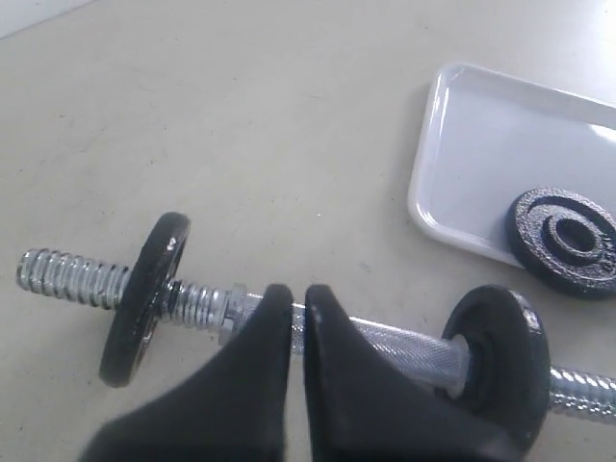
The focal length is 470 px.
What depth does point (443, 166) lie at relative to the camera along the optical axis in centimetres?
37.2

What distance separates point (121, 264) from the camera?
0.997 feet

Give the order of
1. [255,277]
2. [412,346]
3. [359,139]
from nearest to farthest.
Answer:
[412,346] → [255,277] → [359,139]

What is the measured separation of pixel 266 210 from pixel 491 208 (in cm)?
16.8

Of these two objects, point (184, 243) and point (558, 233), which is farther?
point (558, 233)

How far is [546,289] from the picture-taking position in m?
0.324

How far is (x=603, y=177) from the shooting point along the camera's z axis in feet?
1.256

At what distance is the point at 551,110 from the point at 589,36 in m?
0.132

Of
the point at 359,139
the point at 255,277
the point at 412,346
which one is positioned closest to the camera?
the point at 412,346

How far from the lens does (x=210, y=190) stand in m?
0.341

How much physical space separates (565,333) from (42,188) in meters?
0.360

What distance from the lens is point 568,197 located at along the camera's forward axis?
0.346 m

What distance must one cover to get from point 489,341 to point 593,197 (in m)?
0.198

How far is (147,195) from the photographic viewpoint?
33.3cm

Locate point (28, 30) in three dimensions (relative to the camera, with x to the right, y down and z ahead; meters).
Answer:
(-0.238, -0.153, 0.410)

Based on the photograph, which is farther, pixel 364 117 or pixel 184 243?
pixel 364 117

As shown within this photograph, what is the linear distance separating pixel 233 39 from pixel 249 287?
24.0cm

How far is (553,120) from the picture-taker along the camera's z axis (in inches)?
16.21

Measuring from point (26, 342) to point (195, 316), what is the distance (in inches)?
4.35

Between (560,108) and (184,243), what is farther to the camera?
(560,108)

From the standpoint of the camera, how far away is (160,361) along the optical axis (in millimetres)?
275

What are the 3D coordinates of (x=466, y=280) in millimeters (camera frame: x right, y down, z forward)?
(109, 48, 323)

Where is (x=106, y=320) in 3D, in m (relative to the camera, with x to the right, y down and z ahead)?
(-0.118, 0.066, 0.283)
